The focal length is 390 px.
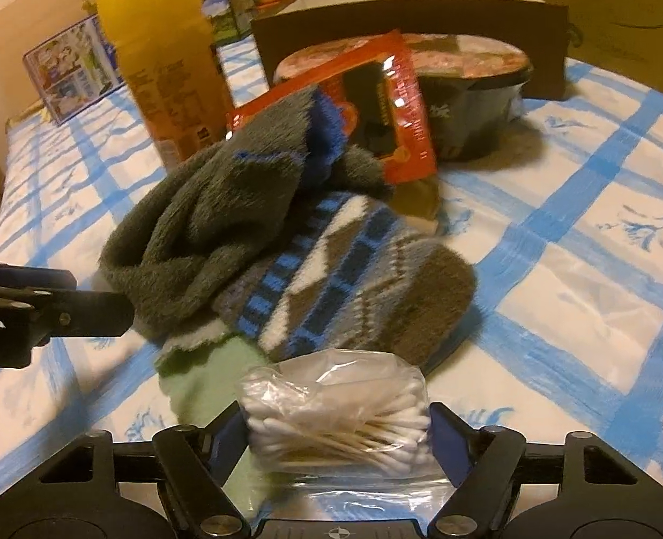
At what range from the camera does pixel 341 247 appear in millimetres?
194

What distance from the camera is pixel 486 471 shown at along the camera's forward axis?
6.9 cm

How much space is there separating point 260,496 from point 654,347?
22.0cm

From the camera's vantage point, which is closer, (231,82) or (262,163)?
(262,163)

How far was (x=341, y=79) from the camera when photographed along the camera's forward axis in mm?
258

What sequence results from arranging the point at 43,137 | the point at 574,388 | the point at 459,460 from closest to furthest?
1. the point at 459,460
2. the point at 574,388
3. the point at 43,137

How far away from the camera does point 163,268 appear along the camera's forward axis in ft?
0.65

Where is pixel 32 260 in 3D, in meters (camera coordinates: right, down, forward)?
(-0.331, -0.020, 0.355)

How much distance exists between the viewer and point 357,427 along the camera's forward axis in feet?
0.41

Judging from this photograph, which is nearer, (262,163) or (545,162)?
(262,163)

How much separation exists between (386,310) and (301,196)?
80 millimetres

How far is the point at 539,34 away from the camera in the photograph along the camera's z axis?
327mm

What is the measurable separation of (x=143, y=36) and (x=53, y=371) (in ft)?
0.88

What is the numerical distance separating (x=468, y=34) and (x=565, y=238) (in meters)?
0.25

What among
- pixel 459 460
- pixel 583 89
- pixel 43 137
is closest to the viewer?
pixel 459 460

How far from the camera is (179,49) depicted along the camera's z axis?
0.27 m

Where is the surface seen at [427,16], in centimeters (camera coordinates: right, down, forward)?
(9.5, -26.1, 34.3)

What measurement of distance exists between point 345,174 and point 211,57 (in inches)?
7.39

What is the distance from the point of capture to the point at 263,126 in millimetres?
195

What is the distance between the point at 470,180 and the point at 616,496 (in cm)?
27.2

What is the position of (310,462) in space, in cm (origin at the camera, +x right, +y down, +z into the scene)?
(-0.7, 6.4, 12.4)

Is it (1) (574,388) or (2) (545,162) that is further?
(2) (545,162)

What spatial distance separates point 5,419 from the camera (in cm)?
21.6
